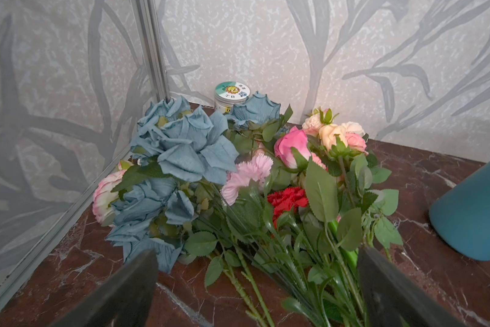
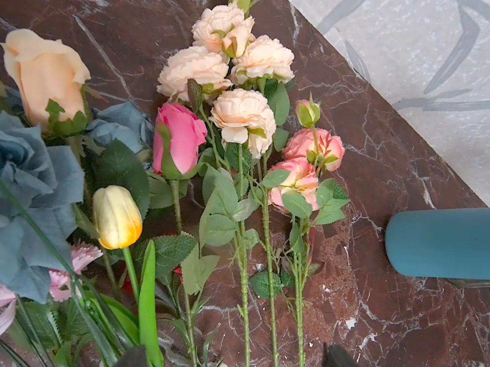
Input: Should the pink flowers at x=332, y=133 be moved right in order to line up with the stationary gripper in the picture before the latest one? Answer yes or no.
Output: no
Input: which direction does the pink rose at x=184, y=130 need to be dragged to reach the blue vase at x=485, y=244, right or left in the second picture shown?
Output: right
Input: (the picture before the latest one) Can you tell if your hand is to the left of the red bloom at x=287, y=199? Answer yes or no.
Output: yes
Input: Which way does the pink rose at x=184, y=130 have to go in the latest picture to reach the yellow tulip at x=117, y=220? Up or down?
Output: down
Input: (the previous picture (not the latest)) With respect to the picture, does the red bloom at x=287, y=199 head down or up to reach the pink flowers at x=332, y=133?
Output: up
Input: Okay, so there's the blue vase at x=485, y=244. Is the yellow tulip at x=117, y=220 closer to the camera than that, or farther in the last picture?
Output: closer
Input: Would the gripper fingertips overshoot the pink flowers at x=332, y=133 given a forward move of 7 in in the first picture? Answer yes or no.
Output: no
